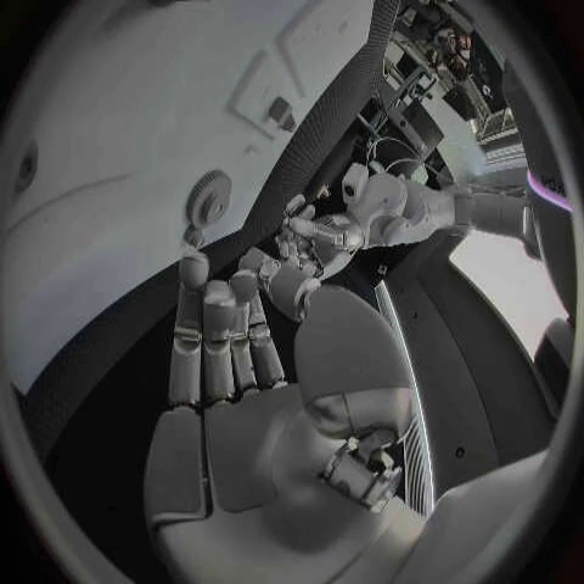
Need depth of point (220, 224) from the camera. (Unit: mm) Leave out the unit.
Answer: 245
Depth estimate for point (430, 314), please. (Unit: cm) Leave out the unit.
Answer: 156.4
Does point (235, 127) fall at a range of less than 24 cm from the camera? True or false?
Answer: True
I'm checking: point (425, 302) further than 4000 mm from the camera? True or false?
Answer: False
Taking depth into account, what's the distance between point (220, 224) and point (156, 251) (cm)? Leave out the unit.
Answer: 12.1
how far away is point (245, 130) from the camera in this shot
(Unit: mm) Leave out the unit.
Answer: 143
